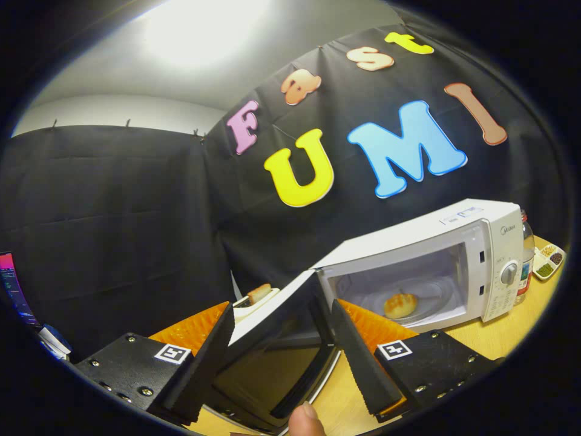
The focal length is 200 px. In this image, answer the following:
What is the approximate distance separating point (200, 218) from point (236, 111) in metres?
0.767

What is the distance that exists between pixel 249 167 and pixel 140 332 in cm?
105.0

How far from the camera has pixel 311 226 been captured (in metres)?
0.754

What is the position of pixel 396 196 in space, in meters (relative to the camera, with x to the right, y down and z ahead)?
(0.334, -0.081, 0.564)

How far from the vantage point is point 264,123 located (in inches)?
35.21

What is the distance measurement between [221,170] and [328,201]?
68.2 centimetres

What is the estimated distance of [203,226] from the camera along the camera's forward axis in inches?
38.41

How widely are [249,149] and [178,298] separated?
0.905 metres

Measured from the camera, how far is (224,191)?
40.49 inches

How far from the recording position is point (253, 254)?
36.69 inches

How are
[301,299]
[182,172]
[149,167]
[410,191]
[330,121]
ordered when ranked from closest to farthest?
1. [301,299]
2. [410,191]
3. [330,121]
4. [149,167]
5. [182,172]

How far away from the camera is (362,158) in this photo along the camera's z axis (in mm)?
620

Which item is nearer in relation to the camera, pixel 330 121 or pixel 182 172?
pixel 330 121

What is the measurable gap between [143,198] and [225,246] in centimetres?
53.2

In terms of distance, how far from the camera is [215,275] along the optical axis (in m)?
0.919

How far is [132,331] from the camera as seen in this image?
1.646ft

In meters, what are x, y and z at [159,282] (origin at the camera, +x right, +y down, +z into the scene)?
(-0.587, 0.327, 0.706)

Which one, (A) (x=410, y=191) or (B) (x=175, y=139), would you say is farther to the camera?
(B) (x=175, y=139)

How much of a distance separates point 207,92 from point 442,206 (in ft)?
7.914

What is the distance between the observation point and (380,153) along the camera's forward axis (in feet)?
1.887

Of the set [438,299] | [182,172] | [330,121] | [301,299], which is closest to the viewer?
[301,299]

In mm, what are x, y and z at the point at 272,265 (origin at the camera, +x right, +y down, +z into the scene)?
(-85, 252, 892)

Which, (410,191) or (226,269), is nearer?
(410,191)
